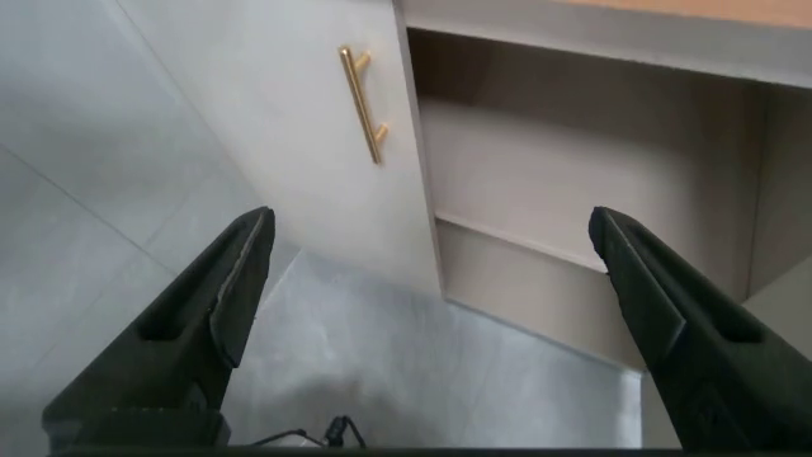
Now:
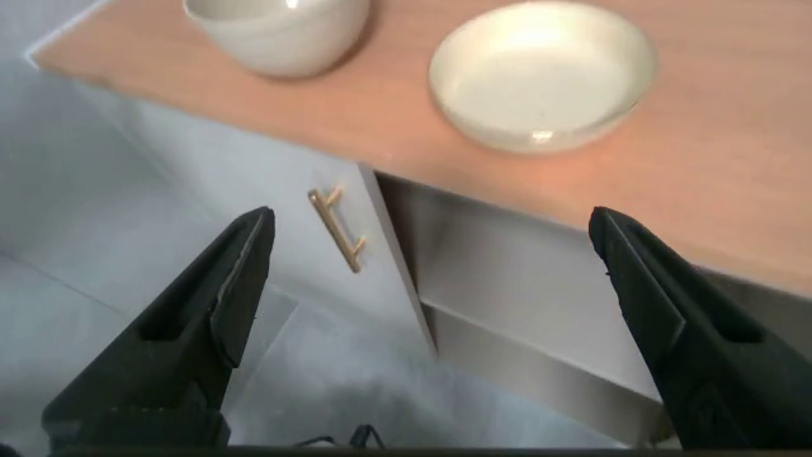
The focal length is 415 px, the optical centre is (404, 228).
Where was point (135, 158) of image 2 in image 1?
[137, 63]
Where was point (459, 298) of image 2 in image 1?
[475, 211]
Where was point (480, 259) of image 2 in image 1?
[496, 172]
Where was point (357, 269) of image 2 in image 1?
[378, 160]
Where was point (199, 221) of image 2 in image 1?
[202, 145]
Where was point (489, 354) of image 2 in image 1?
[496, 289]
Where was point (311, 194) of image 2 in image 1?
[342, 49]
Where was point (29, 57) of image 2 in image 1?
out of view
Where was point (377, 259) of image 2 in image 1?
[397, 155]
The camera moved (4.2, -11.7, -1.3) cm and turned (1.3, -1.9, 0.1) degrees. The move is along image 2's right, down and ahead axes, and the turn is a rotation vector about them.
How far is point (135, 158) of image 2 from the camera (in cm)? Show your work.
Same point in image 1: (137, 63)
Lens distortion: small
With the camera's turn undone = (137, 63) rotated by (-1.3, 1.9, -0.1) degrees = (158, 77)
Parallax in y = 77 - 158 = -81 px
Pixels from centre = 77 - 228 = -151 px
Depth = (focal length * move down - pixels from centre * move ahead) / parallax = (415 * (-11.7) - (-151) * (-1.3)) / (-81) = (-4855.5 - 196.3) / (-81) = -5051.8 / (-81) = 62.4 cm
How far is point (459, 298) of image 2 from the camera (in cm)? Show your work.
Same point in image 1: (475, 211)
Lens distortion: small
With the camera's turn undone = (475, 211) rotated by (-1.3, 1.9, -0.1) degrees = (489, 220)
Parallax in y = 220 - 298 = -78 px
Pixels from centre = 220 - 228 = -8 px
Depth = (focal length * move down - pixels from centre * move ahead) / parallax = (415 * (-11.7) - (-8) * (-1.3)) / (-78) = (-4855.5 - 10.4) / (-78) = -4865.9 / (-78) = 62.4 cm
